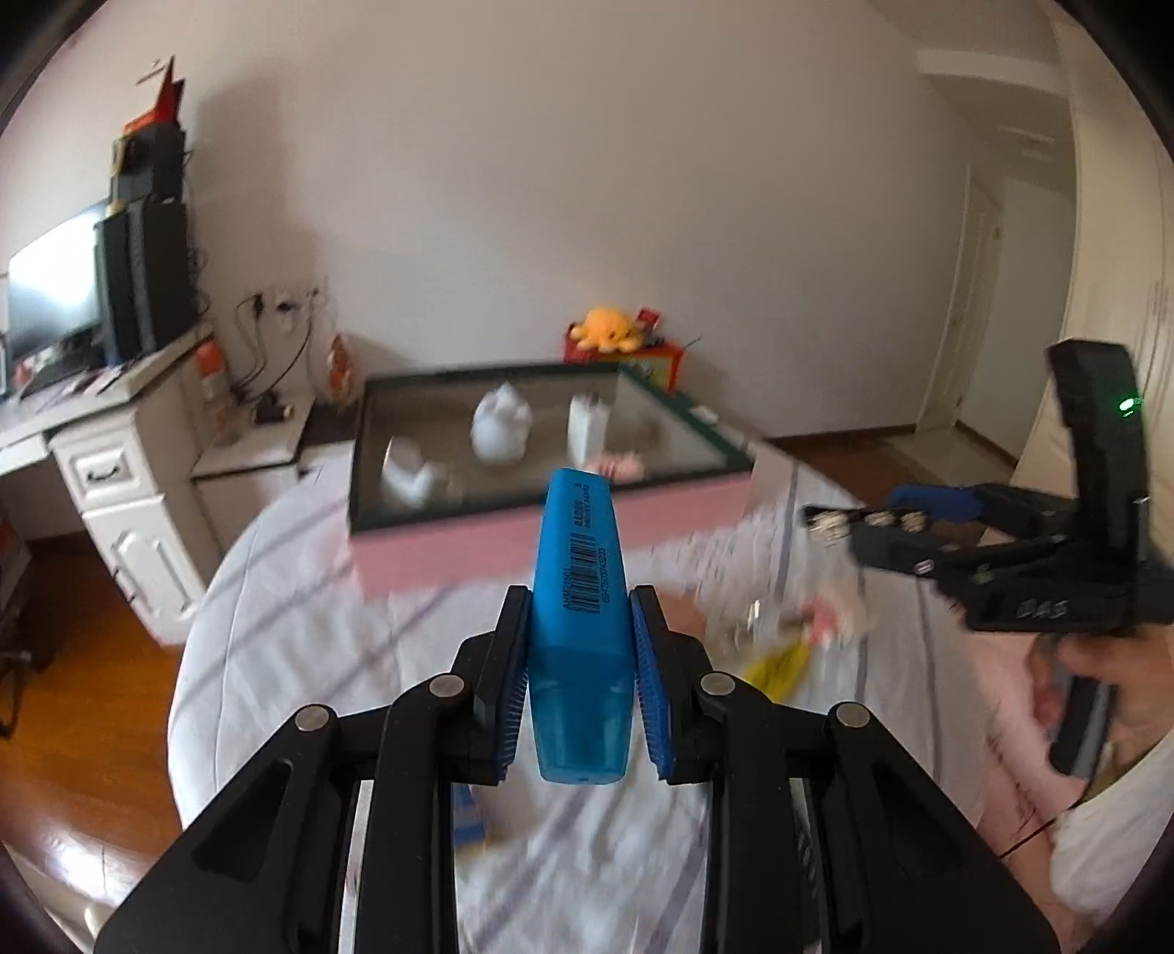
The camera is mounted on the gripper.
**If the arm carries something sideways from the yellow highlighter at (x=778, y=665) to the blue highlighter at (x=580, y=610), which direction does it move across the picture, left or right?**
left

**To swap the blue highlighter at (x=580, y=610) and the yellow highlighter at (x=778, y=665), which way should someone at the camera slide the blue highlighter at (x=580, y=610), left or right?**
right

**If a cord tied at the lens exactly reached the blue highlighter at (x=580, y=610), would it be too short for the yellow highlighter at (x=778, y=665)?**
yes

